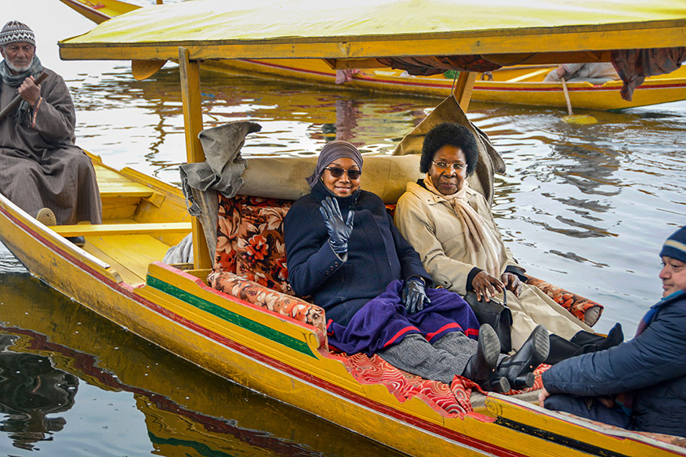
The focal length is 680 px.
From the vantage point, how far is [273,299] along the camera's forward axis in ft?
11.2

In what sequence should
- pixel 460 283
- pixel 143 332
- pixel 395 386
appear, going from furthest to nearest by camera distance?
pixel 143 332
pixel 460 283
pixel 395 386

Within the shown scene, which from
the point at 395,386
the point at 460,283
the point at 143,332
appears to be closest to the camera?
the point at 395,386

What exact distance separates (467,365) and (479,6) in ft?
5.12

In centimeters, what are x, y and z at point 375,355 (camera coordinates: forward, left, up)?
(327, -16, -62)

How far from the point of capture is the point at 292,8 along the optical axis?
3592 mm

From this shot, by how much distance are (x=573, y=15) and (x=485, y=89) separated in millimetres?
12302

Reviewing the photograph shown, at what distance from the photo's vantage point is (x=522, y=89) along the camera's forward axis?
14047 mm

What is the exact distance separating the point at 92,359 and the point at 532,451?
2.85m

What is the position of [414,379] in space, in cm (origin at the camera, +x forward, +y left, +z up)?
(309, -33, -69)

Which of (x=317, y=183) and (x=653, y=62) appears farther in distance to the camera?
(x=317, y=183)

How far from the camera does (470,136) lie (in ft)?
12.7

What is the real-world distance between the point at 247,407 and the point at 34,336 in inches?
69.2

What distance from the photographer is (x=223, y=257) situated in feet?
12.4

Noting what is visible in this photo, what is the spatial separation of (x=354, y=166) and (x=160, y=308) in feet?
4.83

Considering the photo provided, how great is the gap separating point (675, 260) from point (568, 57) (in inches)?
88.6

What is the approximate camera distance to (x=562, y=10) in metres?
2.66

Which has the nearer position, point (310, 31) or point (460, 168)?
point (310, 31)

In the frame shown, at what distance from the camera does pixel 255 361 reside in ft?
11.7

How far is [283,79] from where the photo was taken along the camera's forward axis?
58.2ft

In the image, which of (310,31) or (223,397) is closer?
(310,31)

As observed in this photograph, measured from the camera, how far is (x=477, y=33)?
261 centimetres

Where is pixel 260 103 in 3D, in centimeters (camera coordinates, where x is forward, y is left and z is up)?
(1443, 176, 268)
